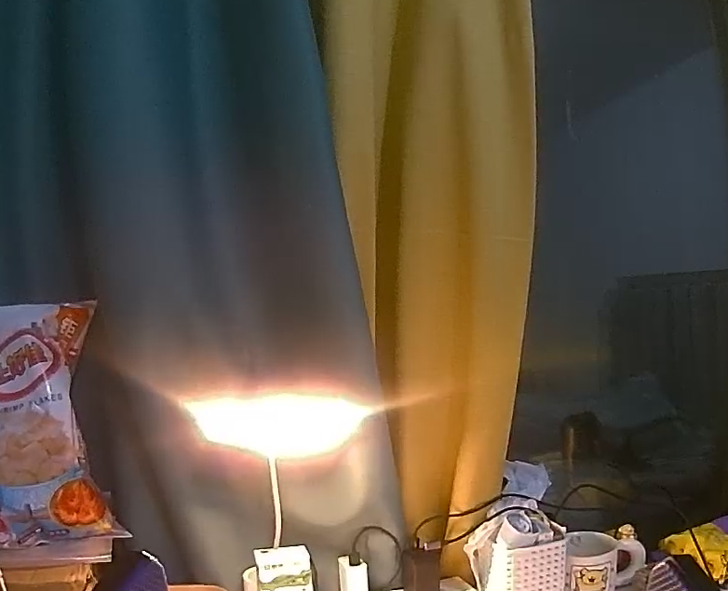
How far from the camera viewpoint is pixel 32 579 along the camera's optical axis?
0.480m

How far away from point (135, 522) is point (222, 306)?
0.308 meters

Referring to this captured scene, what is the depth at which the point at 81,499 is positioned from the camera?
1.940 ft

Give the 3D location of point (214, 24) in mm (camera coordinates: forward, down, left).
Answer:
(645, -344, 188)

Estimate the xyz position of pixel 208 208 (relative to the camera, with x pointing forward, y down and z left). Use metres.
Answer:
(0.642, -0.105, 0.178)

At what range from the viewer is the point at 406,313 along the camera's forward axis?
70.0cm

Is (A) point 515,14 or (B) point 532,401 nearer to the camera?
(A) point 515,14

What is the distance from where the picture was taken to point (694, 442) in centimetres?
100.0

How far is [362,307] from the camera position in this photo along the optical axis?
62.6cm

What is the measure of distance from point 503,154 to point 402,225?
0.149 metres

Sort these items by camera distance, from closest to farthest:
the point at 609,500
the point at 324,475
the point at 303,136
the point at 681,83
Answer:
the point at 303,136 → the point at 324,475 → the point at 609,500 → the point at 681,83

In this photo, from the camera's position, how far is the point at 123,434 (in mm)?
658

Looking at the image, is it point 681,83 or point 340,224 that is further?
point 681,83

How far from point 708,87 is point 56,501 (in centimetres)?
140.9

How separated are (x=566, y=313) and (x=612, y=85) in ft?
1.514

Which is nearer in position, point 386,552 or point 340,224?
point 340,224

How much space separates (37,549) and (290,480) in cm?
32.7

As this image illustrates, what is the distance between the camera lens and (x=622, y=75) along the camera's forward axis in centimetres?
97.9

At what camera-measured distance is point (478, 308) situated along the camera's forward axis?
0.674 m

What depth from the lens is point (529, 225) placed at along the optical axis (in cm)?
67.0

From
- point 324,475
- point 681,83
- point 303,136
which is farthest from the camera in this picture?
point 681,83

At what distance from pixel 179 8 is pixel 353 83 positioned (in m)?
0.263

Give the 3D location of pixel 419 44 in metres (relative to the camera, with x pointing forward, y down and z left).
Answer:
(0.662, -0.315, -0.062)
